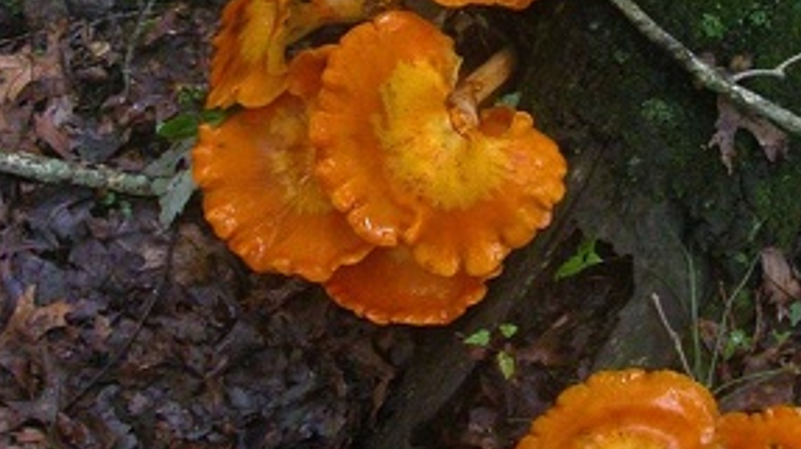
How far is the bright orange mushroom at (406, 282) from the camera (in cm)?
133.5
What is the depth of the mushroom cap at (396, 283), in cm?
133.5
